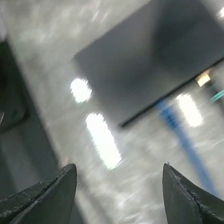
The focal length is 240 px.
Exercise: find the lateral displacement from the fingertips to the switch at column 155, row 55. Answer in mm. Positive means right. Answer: +36
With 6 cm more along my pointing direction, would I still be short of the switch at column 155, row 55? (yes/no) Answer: yes
